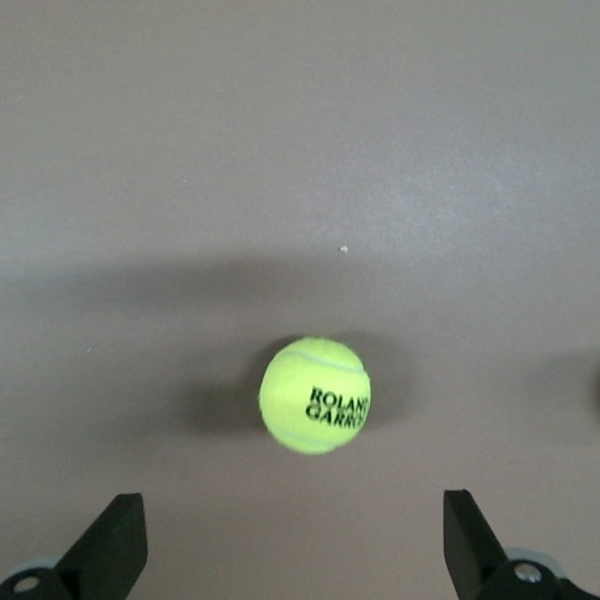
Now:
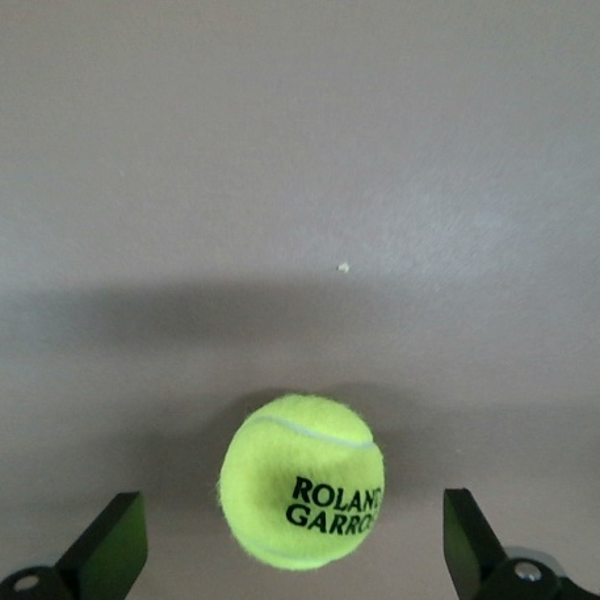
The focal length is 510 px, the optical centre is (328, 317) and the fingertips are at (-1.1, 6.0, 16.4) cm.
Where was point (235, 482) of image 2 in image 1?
[271, 392]
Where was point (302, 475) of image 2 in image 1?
[316, 386]
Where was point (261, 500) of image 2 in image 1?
[289, 403]
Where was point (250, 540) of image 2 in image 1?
[280, 429]
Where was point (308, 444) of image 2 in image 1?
[319, 368]
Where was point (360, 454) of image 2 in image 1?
[354, 377]
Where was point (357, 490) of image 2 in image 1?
[352, 397]
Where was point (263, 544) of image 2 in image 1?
[290, 431]
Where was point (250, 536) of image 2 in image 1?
[280, 426]
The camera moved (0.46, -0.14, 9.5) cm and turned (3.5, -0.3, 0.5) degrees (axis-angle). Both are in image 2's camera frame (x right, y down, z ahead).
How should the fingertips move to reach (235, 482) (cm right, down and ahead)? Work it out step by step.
Same point in image 1: (271, 392)
Lens distortion: small
Corrected for the turn = (271, 392) rotated by (-3.5, 0.3, -0.5) degrees = (274, 425)
Parallax in y = 425 - 482 = -57 px
Pixels from centre = 425 - 317 = 108 px
Depth = (focal length · move down - pixels from centre · move ahead) / parallax = (510 · (-0.14) - 108 · 9.5) / (-57) = (-71.4 - 1026) / (-57) = -1097.4 / (-57) = 19.3 cm
Right of the camera = (x - centre x) · depth / focal length = (235 - 328) · 19.3 / 510 = -3.5 cm
Down from the camera = (y - centre y) · depth / focal length = (482 - 317) · 19.3 / 510 = 6.2 cm
Offset = (right, down, depth) - fingertips = (-3.5, 6.2, 19.3) - (-1.1, 6.0, 16.4) = (-2.4, 0.2, 2.9) cm
If I closed now, would that point be between the fingertips? no
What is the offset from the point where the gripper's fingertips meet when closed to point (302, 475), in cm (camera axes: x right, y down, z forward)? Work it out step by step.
Same point in image 1: (316, 386)
Lens distortion: small
Corrected for the turn = (316, 386) rotated by (-3.5, 0.3, -0.5) degrees = (319, 418)
Parallax in y = 418 - 475 = -57 px
Pixels from centre = 418 - 317 = 101 px
Depth = (focal length · move down - pixels from centre · move ahead) / parallax = (510 · (-0.14) - 101 · 9.5) / (-57) = (-71.4 - 959.5) / (-57) = -1030.9 / (-57) = 18.1 cm
Right of the camera = (x - centre x) · depth / focal length = (302 - 328) · 18.1 / 510 = -0.9 cm
Down from the camera = (y - centre y) · depth / focal length = (475 - 317) · 18.1 / 510 = 5.6 cm
Offset = (right, down, depth) - fingertips = (-0.9, 5.6, 18.1) - (-1.1, 6.0, 16.4) = (0.2, -0.4, 1.7) cm
If I closed now, would that point be between the fingertips? no
